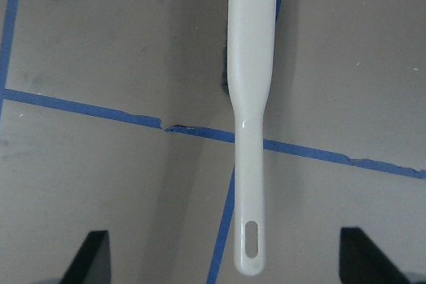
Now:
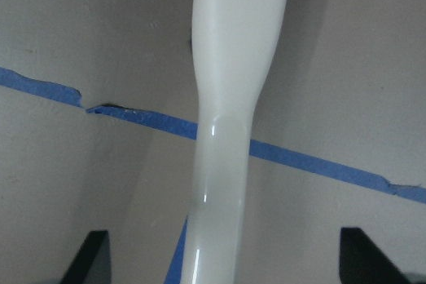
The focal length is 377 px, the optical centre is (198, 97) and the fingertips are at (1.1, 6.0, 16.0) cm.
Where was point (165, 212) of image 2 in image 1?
[214, 190]
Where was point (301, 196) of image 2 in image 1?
[296, 172]
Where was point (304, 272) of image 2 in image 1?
[304, 223]
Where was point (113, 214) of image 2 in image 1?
[183, 195]
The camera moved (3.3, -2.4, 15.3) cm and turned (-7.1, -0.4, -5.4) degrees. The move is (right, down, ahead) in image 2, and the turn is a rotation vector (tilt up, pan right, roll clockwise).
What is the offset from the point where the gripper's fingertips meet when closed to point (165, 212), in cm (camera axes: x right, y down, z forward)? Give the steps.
Same point in image 1: (214, 190)
Lens distortion: small
Corrected for the turn = (214, 190) rotated by (7.1, 0.4, 5.4) degrees = (210, 143)
Disparity in y = 143 − 212 = -69 px
Pixels from centre = 143 − 97 = 46 px
Depth = (focal length × move down − pixels from centre × move ahead) ÷ disparity = (377 × (-2.4) − 46 × 15.3) ÷ (-69) = (-904.8 − 703.8) ÷ (-69) = -1608.6 ÷ (-69) = 23.3 cm
Right of the camera = (x − centre x) × depth ÷ focal length = (165 − 198) × 23.3 ÷ 377 = -2.0 cm
Down from the camera = (y − centre y) × depth ÷ focal length = (212 − 97) × 23.3 ÷ 377 = 7.1 cm
Offset = (right, down, depth) − fingertips = (-2.0, 7.1, 23.3) − (1.1, 6.0, 16.0) = (-3.1, 1.1, 7.3) cm
If I closed now, would that point be between the fingertips? no
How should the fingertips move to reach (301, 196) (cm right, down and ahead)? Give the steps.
Same point in image 1: (296, 172)
Lens distortion: small
Corrected for the turn = (296, 172) rotated by (7.1, 0.4, 5.4) degrees = (292, 133)
Disparity in y = 133 − 196 = -63 px
Pixels from centre = 133 − 97 = 36 px
Depth = (focal length × move down − pixels from centre × move ahead) ÷ disparity = (377 × (-2.4) − 36 × 15.3) ÷ (-63) = (-904.8 − 550.8) ÷ (-63) = -1455.6 ÷ (-63) = 23.1 cm
Right of the camera = (x − centre x) × depth ÷ focal length = (301 − 198) × 23.1 ÷ 377 = 6.3 cm
Down from the camera = (y − centre y) × depth ÷ focal length = (196 − 97) × 23.1 ÷ 377 = 6.1 cm
Offset = (right, down, depth) − fingertips = (6.3, 6.1, 23.1) − (1.1, 6.0, 16.0) = (5.2, 0.1, 7.1) cm
If I closed now, would that point be between the fingertips? no
